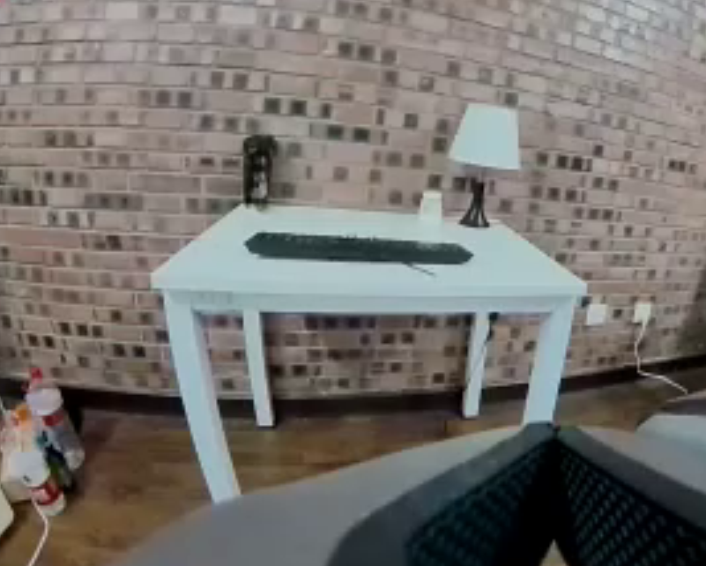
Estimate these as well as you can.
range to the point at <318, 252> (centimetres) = 81.0
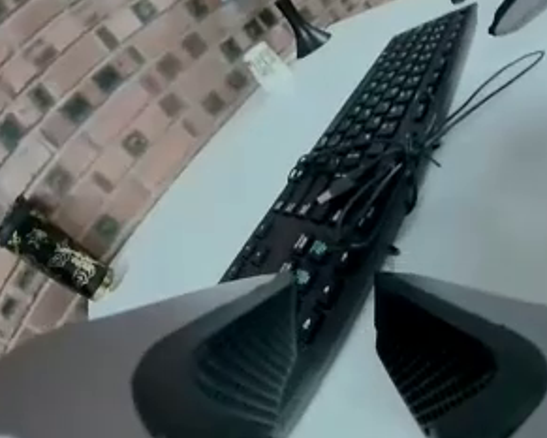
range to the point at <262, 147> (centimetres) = 39.2
